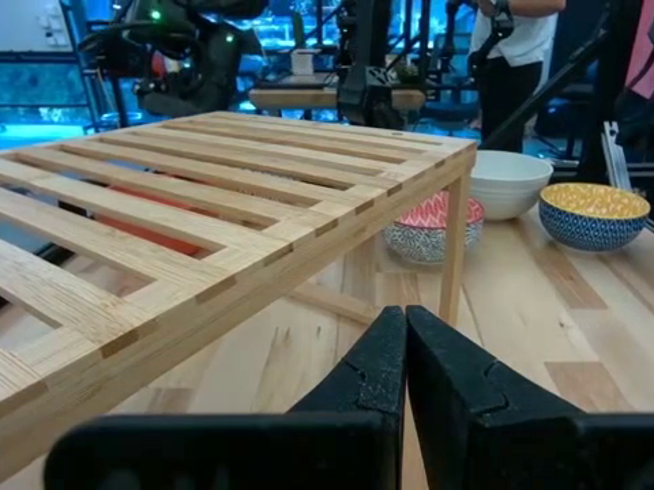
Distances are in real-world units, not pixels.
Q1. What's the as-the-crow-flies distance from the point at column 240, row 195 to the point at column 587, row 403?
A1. around 11.3 inches

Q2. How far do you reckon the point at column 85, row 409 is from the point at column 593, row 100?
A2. around 31.9 inches

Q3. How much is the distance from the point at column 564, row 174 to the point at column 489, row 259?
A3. around 14.7 inches

